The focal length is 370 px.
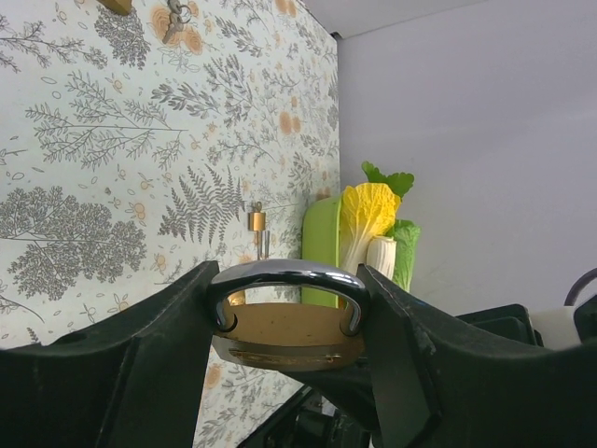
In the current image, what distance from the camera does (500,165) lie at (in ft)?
2.35

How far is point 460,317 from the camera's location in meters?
0.21

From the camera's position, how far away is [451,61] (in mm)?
751

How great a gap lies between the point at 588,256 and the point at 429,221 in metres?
0.28

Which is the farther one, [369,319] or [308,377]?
[308,377]

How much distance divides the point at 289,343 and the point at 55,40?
0.31 meters

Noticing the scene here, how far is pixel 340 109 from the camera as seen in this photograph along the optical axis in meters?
0.87

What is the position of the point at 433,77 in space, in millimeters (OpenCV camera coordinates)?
(301, -316, 769)

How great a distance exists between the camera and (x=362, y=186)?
604 mm

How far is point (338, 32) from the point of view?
83.1 centimetres

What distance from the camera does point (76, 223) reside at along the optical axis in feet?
1.01

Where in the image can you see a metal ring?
(175, 14)

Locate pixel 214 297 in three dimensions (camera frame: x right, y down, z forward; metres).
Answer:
(-0.025, 0.023, 0.121)

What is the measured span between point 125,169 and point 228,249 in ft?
0.57

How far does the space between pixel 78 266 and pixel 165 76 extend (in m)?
0.22

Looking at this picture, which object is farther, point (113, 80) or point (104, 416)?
point (113, 80)

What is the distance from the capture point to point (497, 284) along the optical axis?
0.73 metres

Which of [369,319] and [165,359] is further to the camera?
[369,319]

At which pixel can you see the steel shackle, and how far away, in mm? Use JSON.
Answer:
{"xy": [284, 273], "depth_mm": 109}
